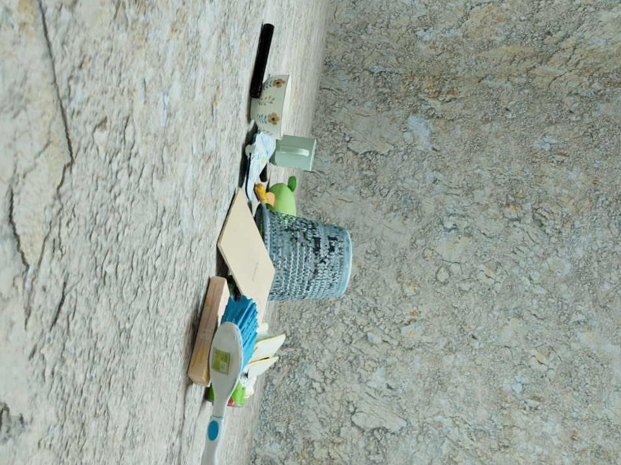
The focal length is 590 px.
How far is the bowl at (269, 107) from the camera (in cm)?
105.2
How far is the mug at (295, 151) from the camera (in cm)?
148.6
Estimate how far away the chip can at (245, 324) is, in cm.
110.4
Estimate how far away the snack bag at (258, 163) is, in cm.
111.7
